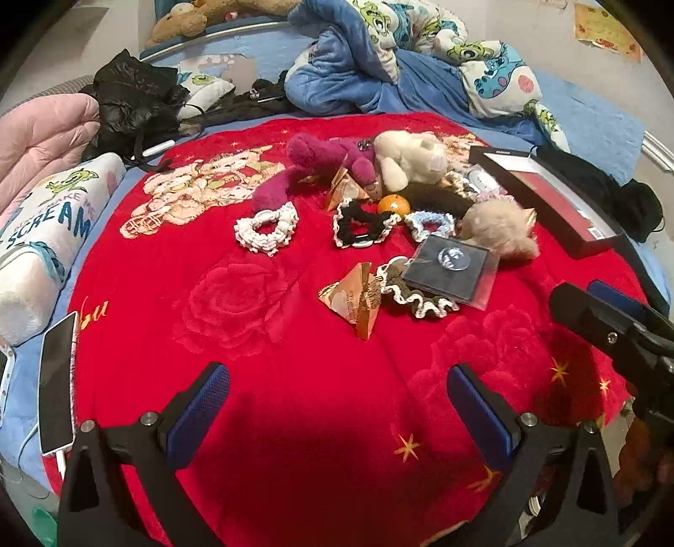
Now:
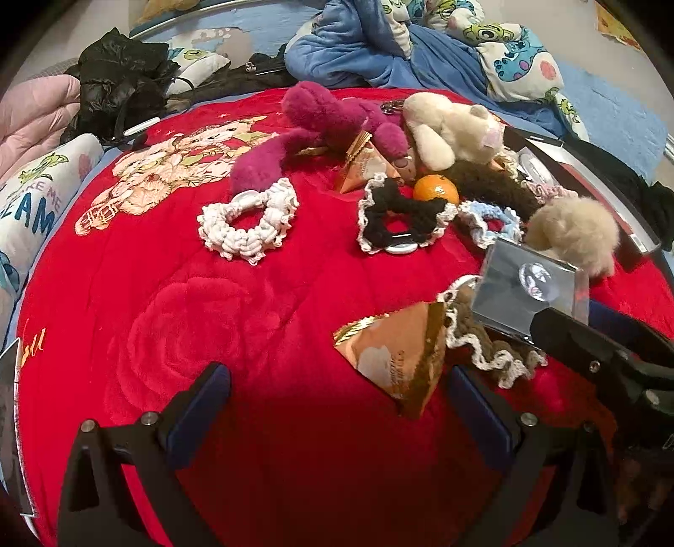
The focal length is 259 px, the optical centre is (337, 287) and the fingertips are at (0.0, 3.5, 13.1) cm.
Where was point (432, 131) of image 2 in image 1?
[393, 161]
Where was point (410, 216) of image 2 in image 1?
[367, 224]
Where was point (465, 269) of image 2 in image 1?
[406, 255]
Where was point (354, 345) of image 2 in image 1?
[329, 296]
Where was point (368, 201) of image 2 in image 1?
[339, 215]
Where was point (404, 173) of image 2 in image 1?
[373, 194]
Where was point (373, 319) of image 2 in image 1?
[340, 281]
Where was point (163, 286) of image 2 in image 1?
[210, 270]
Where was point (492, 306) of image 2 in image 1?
[420, 275]
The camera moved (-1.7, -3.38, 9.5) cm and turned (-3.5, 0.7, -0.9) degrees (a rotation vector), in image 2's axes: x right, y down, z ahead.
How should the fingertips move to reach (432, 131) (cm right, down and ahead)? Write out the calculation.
Match in image 1: (393, 161)
Lens distortion: too large to triangulate
Depth ≈ 19.9 cm
Right of the camera ≈ 8.9 cm
Down from the camera ≈ -14.8 cm
From the fingertips = (right, down, depth) − fingertips = (8.9, -14.8, 19.9) − (0.0, 3.5, 13.1) = (8.9, -18.3, 6.8) cm
Would the fingertips close on that exact spot? no
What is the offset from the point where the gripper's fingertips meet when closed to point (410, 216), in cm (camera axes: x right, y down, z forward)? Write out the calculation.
Match in image 1: (367, 224)
Lens distortion: small
Without the rotation = (367, 224) rotated by (3.5, -0.7, 0.9) degrees = (365, 208)
Disparity in x = 365 − 410 = -45 px
Pixels from centre = 365 − 337 = 28 px
Depth = (focal length × move right − pixels from centre × move ahead) ÷ disparity = (259 × (-1.7) − 28 × 9.5) ÷ (-45) = (-440.3 − 266) ÷ (-45) = -706.3 ÷ (-45) = 15.7 cm
Right of the camera ≈ 4.6 cm
Down from the camera ≈ -4.6 cm
From the fingertips = (right, down, depth) − fingertips = (4.6, -4.6, 15.7) − (0.0, 3.5, 13.1) = (4.6, -8.1, 2.6) cm
Would the fingertips close on that exact spot? no
